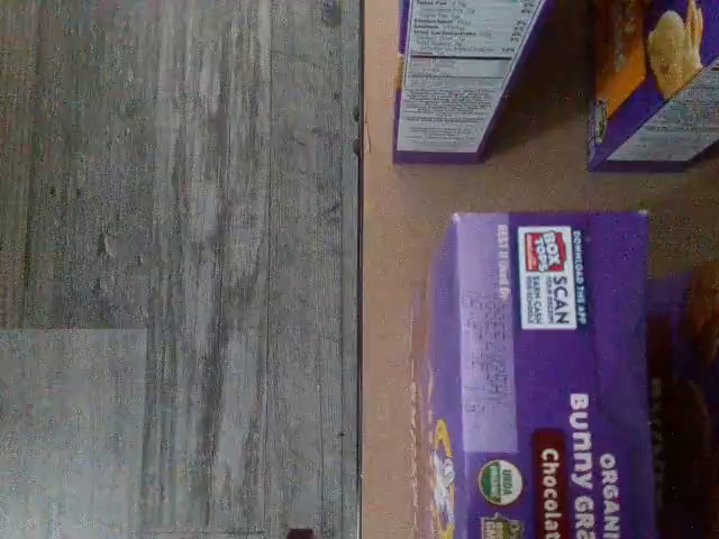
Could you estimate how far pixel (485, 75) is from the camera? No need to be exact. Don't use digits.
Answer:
Twenty-six centimetres
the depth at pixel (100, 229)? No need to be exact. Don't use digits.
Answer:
Forty-four centimetres
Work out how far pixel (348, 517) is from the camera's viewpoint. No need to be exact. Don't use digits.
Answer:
Forty-one centimetres
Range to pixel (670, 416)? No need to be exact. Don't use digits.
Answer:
Twenty-seven centimetres
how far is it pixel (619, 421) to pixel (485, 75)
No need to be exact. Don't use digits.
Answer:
Fifteen centimetres
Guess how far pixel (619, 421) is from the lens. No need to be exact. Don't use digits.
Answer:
Fifteen centimetres
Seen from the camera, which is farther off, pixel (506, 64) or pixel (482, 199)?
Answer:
Pixel (482, 199)
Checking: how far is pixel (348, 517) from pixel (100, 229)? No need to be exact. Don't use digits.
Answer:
Twenty-four centimetres
